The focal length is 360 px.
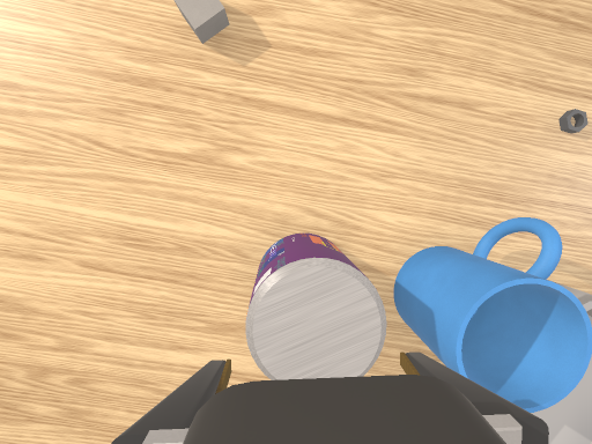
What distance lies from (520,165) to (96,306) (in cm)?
36.1

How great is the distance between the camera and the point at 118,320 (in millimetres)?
289

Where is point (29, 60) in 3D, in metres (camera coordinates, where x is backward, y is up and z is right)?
(-0.267, 0.120, -0.198)

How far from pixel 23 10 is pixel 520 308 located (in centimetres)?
41.7

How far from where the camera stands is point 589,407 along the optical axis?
312mm

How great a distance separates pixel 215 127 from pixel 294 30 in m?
0.10

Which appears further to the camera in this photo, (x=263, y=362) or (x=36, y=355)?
(x=36, y=355)

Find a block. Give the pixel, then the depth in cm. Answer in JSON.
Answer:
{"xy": [204, 16], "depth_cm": 24.6}

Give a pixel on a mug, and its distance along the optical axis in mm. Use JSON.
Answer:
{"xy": [510, 328], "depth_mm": 256}

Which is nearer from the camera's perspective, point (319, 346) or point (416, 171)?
point (319, 346)

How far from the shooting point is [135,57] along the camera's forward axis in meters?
0.27

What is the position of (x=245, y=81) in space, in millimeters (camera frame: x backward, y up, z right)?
(-276, 108, -39)

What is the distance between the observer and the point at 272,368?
184 millimetres

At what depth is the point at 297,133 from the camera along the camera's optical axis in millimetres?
282

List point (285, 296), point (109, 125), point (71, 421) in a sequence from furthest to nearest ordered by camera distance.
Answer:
1. point (71, 421)
2. point (109, 125)
3. point (285, 296)

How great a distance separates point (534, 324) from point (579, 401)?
0.15 m

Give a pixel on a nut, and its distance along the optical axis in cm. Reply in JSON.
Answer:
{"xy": [578, 120], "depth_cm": 28.8}

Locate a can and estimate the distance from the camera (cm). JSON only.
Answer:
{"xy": [313, 312], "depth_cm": 18.2}

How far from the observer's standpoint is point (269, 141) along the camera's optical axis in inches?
11.07

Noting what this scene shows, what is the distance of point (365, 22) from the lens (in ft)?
0.91

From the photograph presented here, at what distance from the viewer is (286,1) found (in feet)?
0.89
